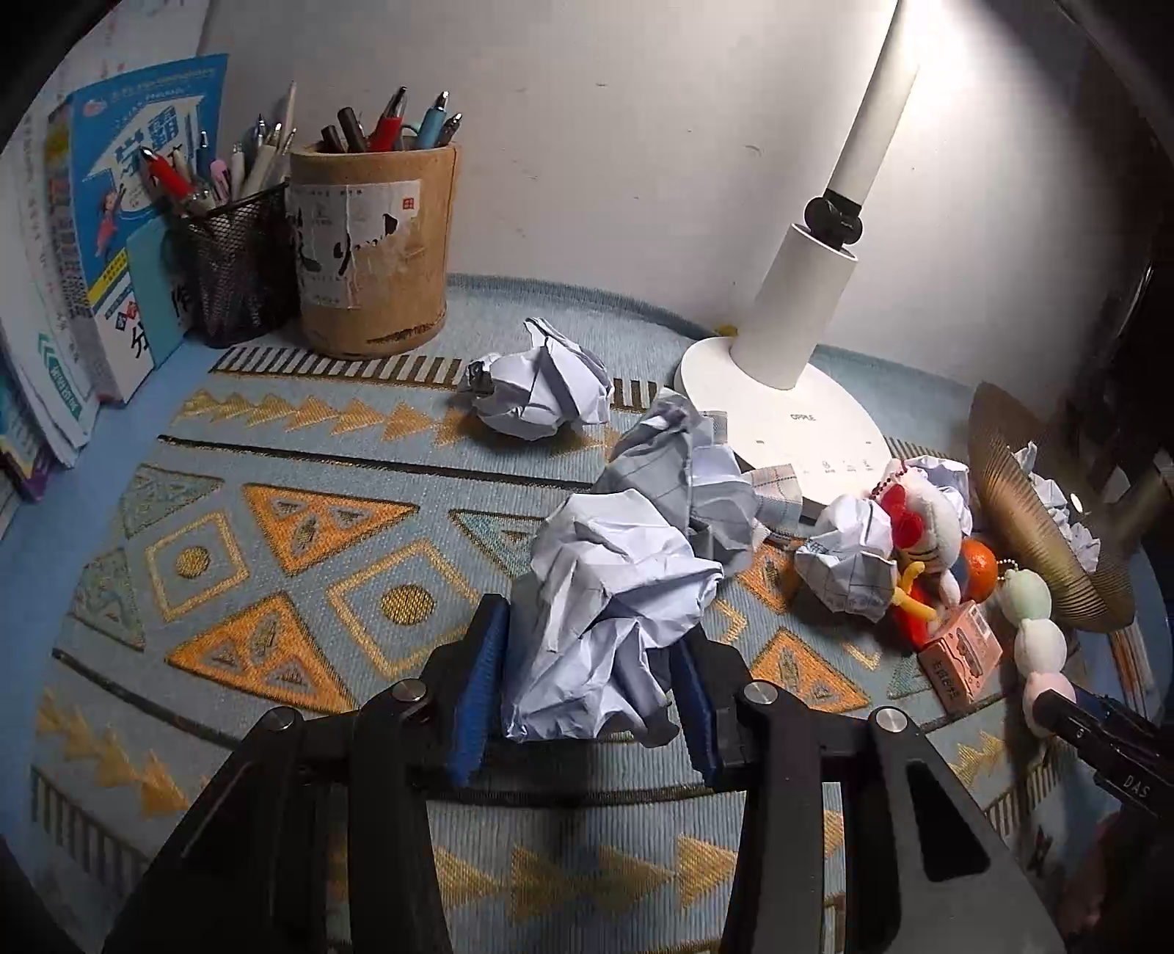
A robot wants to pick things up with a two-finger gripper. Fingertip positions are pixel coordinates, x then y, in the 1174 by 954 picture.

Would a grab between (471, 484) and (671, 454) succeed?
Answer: No

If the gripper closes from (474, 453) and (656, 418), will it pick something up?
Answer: No

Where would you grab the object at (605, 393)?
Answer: [[443, 379], [632, 409]]

